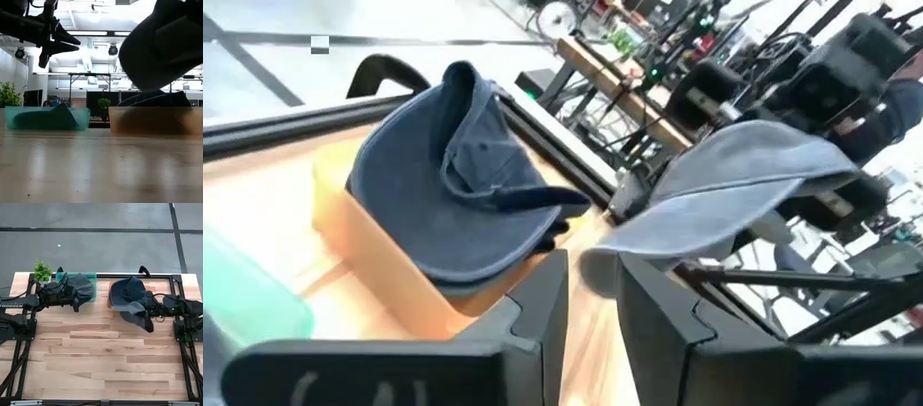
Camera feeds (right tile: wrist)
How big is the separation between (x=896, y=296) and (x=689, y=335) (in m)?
0.71

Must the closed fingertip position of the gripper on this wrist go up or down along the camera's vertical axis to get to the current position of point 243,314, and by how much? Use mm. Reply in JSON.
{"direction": "down", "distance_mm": 39}

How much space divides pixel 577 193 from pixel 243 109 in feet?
5.17

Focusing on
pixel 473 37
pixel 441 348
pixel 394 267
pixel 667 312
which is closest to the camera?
pixel 441 348

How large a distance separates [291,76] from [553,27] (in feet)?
11.45

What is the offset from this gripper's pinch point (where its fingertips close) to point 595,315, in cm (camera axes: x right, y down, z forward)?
(2.7, 11.5, 33.9)

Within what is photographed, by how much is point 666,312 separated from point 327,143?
1.348ft

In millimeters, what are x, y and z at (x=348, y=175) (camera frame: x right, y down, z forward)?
(-168, -24, 280)

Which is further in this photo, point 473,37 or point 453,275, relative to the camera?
point 473,37

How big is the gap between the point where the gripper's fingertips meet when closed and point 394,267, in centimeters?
21.3

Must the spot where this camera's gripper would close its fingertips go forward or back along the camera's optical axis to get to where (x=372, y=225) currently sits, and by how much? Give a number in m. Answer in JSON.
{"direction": "forward", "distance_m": 0.153}

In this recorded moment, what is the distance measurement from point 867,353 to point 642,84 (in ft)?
5.61

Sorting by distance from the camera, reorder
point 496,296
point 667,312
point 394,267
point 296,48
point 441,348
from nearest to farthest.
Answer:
point 441,348
point 667,312
point 394,267
point 496,296
point 296,48

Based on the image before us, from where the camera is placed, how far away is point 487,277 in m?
0.30

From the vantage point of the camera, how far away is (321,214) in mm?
294

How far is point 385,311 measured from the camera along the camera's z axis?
0.30 metres

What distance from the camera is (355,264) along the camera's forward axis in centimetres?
29.6

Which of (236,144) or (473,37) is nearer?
(236,144)

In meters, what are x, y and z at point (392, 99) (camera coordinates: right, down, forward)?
(-0.224, -0.139, 0.469)

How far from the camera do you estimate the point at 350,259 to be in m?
0.30

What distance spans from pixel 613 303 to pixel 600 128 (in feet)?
8.13

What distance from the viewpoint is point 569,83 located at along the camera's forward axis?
1.69 metres

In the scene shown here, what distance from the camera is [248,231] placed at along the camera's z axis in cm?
27.3

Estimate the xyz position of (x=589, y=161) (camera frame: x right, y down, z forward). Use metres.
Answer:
(0.047, -0.088, 0.728)

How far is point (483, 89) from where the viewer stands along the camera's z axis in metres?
0.34

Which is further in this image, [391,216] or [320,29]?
[320,29]

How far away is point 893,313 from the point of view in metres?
0.56
